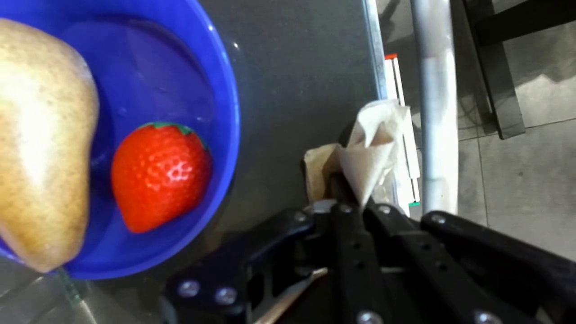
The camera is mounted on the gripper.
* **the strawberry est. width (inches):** 1.7
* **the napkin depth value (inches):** 5.4
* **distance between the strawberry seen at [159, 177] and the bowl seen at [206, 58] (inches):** 2.3
